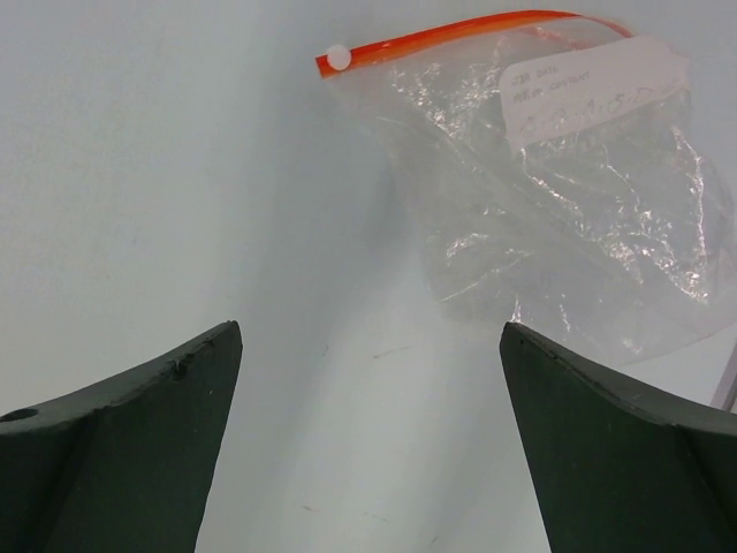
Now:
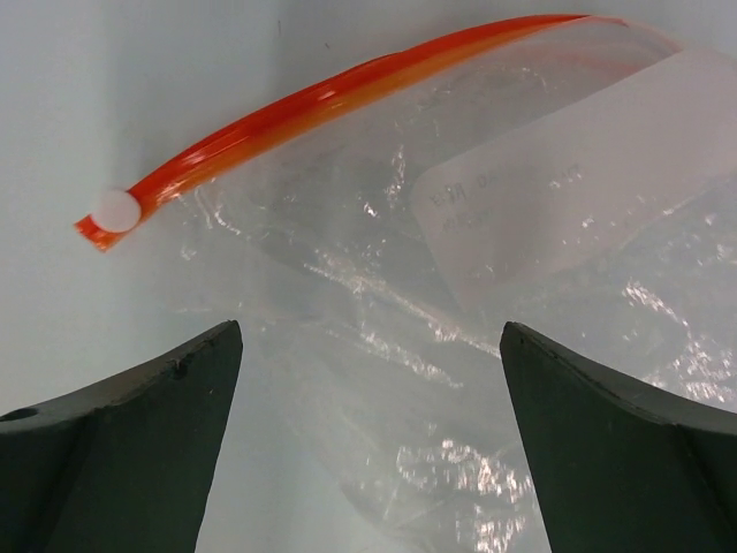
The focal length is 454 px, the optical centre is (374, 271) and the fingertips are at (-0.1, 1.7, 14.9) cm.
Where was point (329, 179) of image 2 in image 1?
[455, 67]
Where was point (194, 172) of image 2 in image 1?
[382, 51]
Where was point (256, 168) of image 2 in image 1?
[418, 53]
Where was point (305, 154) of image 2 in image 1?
[446, 51]
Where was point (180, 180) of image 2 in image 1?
[375, 53]
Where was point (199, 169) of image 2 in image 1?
[385, 51]
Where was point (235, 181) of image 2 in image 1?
[404, 58]
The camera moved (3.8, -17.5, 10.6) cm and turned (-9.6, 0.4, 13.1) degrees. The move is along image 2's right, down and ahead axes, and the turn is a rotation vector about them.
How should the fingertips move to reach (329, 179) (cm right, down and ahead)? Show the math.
Same point in image 1: (455, 67)
Lens distortion: small
Without the rotation = (455, 67) rotated by (9.6, -0.4, -13.1) degrees = (397, -47)
Shift in y = -47 - 179 = -226 px
Pixels from centre = -47 - 271 = -318 px
Depth = (focal length · move down - pixels from centre · move ahead) / shift = (454 · (-17.5) - (-318) · 10.6) / (-226) = (-7945 - (-3370.8)) / (-226) = -4574.2 / (-226) = 20.2 cm
Right of the camera = (x - centre x) · depth / focal length = (329 - 374) · 20.2 / 454 = -2.0 cm
Down from the camera = (y - centre y) · depth / focal length = (179 - 271) · 20.2 / 454 = -4.1 cm
Offset = (right, down, depth) - fingertips = (-2.0, -4.1, 20.2) - (-0.1, 1.7, 14.9) = (-1.9, -5.8, 5.3) cm
Between the fingers? no
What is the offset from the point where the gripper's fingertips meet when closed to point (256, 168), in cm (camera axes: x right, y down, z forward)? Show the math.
Same point in image 1: (418, 53)
Lens distortion: small
Without the rotation = (418, 53) rotated by (9.6, -0.4, -13.1) degrees = (354, -54)
Shift in y = -54 - 168 = -222 px
Pixels from centre = -54 - 271 = -325 px
Depth = (focal length · move down - pixels from centre · move ahead) / shift = (454 · (-17.5) - (-325) · 10.6) / (-222) = (-7945 - (-3445)) / (-222) = -4500 / (-222) = 20.3 cm
Right of the camera = (x - centre x) · depth / focal length = (256 - 374) · 20.3 / 454 = -5.3 cm
Down from the camera = (y - centre y) · depth / focal length = (168 - 271) · 20.3 / 454 = -4.6 cm
Offset = (right, down, depth) - fingertips = (-5.3, -4.6, 20.3) - (-0.1, 1.7, 14.9) = (-5.2, -6.3, 5.4) cm
Between the fingers? no
